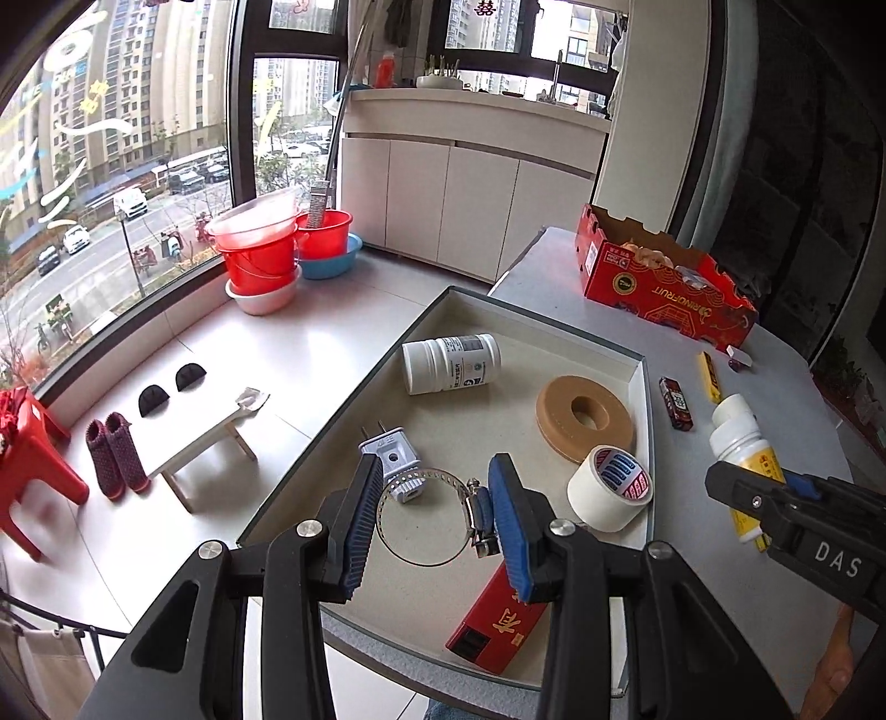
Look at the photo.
With the white pill bottle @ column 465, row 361 as the fixed target, is the red box @ column 499, row 623 moved down or up in the image?
up

How must the red box @ column 499, row 623 translate in the camera frame (left/right, up/down, forward/back) to arrive where the tray @ column 407, row 606 is? (in inches)
left: 1.8 in, up: 0.0 in and forward: 0.6 in

Do you think the white pill bottle is narrow enough for the gripper fingers if they open to 3 in?
yes

